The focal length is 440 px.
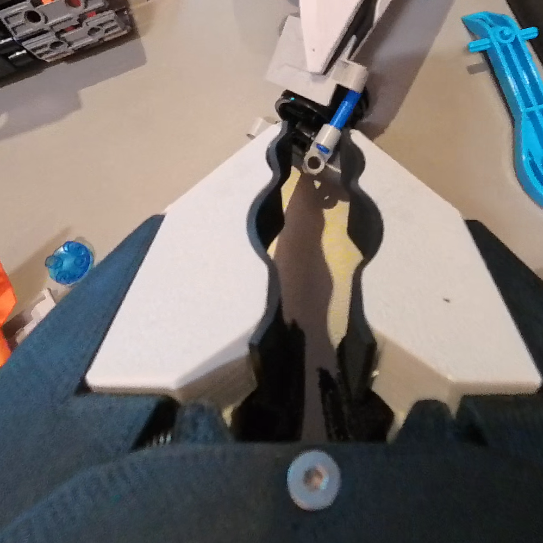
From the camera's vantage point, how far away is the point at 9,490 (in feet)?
0.205

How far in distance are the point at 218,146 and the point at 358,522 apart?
152 mm

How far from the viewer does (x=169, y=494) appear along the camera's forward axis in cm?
5.6

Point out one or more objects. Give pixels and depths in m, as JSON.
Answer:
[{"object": "blue axle", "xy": [344, 111], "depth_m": 0.135}, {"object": "small brick assembly", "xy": [319, 134], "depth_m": 0.138}, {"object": "beige table", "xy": [136, 162], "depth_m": 0.183}]

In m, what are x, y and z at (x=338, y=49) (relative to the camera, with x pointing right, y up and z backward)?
(0.021, 0.071, -0.125)

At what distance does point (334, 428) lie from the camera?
154 mm

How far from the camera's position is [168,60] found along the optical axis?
0.190 m

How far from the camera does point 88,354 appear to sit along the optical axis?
7.5cm

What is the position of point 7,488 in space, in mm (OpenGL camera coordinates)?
(-30, -24, -63)

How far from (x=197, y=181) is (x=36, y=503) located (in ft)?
0.434

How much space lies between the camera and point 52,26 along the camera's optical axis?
6.57 inches

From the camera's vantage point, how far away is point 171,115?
0.605 ft

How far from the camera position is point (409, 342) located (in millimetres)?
70
